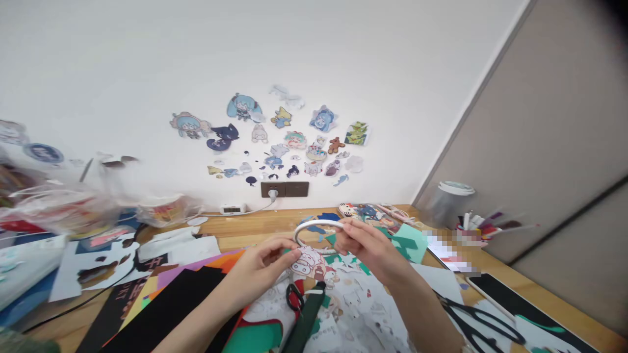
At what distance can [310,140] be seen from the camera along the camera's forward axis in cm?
49.6

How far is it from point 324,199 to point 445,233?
44.4 centimetres

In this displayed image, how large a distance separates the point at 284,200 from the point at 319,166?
0.746 feet

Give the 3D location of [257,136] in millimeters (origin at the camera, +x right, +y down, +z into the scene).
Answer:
(-167, -159, 459)

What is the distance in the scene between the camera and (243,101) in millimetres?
402

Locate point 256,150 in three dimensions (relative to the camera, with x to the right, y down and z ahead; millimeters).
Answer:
(-178, -108, 481)

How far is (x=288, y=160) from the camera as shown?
1.704 feet

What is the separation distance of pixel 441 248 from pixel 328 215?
16.22 inches

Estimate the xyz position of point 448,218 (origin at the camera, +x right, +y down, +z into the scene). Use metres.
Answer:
(0.520, 0.216, 0.599)

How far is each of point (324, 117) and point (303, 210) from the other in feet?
1.526

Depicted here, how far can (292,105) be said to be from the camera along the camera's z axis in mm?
427

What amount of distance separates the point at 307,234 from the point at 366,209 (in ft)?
0.844

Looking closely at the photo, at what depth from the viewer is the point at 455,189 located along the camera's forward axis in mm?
529

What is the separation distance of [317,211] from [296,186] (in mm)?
176

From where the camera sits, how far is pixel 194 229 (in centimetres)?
45.8

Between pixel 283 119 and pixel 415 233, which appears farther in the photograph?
pixel 415 233

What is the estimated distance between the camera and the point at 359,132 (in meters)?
0.514

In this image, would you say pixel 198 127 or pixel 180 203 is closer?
pixel 198 127

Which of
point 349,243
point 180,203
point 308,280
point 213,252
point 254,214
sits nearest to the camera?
point 349,243

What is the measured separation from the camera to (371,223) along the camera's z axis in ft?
1.764

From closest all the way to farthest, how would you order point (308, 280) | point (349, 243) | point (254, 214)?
point (349, 243)
point (308, 280)
point (254, 214)

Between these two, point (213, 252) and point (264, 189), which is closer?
point (213, 252)

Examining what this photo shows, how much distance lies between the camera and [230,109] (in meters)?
0.405
